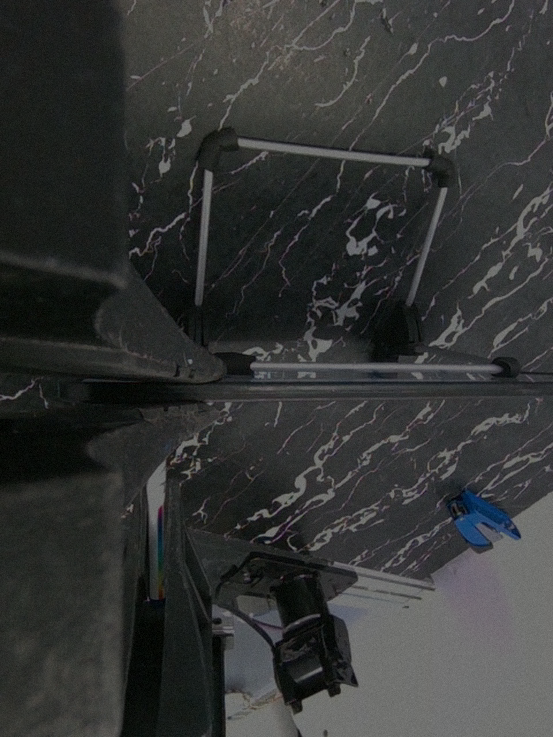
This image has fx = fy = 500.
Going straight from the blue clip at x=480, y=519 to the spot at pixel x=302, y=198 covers 0.479 metres.
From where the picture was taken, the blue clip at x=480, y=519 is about 0.605 metres away.
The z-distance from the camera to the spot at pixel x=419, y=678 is 0.742 metres.
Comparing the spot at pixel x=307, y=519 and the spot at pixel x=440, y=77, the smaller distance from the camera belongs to the spot at pixel x=440, y=77.
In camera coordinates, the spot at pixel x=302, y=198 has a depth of 0.306 metres.
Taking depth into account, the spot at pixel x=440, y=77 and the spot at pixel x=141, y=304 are 0.274 metres apart.
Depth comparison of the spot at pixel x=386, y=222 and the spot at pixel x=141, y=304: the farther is the spot at pixel x=386, y=222.
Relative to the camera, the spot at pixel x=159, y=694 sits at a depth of 0.218 metres.
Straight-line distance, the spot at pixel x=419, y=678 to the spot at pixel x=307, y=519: 0.415 metres.
